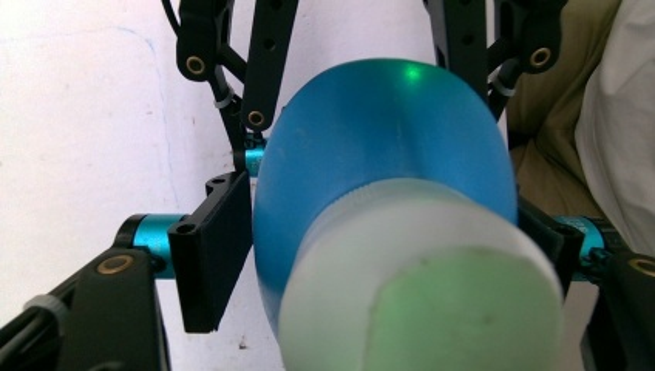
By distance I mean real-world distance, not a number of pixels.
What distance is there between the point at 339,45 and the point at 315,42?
2.0cm

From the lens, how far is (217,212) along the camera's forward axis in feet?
0.280

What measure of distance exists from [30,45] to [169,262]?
0.334 meters

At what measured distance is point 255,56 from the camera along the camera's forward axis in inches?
4.08

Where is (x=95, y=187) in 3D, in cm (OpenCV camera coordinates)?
(-20.8, 0.2, 29.8)

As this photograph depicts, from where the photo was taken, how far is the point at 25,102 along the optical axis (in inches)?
11.51

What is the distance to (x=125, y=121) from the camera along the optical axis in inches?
11.58

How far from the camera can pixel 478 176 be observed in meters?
0.064

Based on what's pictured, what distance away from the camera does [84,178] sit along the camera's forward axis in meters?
0.297

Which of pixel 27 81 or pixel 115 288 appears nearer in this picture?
pixel 115 288

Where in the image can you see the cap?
(422, 297)

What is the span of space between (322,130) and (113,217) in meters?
0.304

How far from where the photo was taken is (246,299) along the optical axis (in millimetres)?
306

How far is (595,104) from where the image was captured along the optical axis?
379mm

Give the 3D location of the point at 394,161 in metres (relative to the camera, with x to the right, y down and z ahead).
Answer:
(0.012, -0.004, 0.063)

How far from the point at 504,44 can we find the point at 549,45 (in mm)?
13

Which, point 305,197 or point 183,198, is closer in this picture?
point 305,197

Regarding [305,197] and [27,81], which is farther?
[27,81]
